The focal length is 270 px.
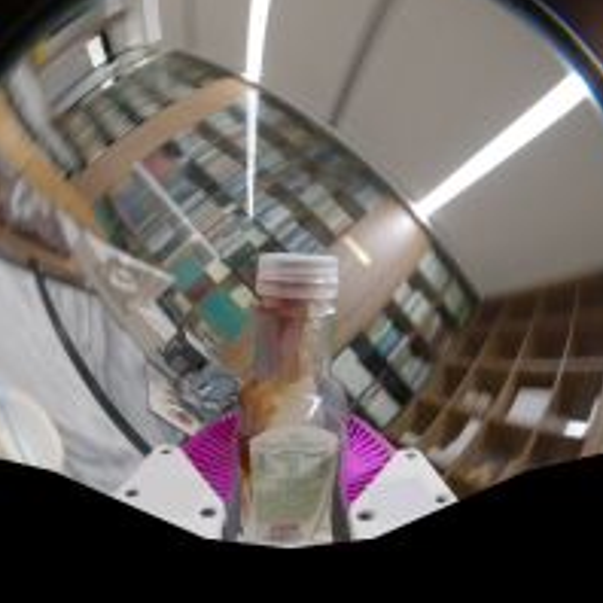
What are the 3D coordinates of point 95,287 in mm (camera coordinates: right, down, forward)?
(-723, -53, 731)

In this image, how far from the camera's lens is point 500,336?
2.19 meters

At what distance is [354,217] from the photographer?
2660mm

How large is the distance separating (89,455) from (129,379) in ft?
1.15

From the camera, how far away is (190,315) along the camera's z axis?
2.25 metres

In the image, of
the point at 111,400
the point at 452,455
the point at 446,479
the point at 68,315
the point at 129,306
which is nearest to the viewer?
the point at 111,400

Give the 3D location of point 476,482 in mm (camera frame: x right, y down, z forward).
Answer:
(1144, 1142, 1078)

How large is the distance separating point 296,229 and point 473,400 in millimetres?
2268

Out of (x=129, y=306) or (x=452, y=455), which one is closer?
(x=129, y=306)

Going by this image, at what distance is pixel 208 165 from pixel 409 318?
2.65 m

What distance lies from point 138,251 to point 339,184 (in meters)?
2.19

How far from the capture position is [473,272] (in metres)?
2.79

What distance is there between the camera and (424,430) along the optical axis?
2.40m

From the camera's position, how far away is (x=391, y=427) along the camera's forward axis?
237.8cm

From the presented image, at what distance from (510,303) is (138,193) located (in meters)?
4.24

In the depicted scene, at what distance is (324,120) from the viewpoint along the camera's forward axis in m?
2.73

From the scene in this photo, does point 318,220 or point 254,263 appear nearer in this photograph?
point 254,263

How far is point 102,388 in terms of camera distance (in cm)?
42.2

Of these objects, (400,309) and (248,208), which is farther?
(400,309)

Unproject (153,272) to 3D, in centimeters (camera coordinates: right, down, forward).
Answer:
(-52.3, -10.6, 84.0)

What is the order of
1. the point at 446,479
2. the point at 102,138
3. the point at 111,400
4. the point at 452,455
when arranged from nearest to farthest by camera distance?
the point at 111,400 → the point at 446,479 → the point at 452,455 → the point at 102,138

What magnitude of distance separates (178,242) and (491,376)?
3218 mm

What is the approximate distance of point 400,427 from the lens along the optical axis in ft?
7.82
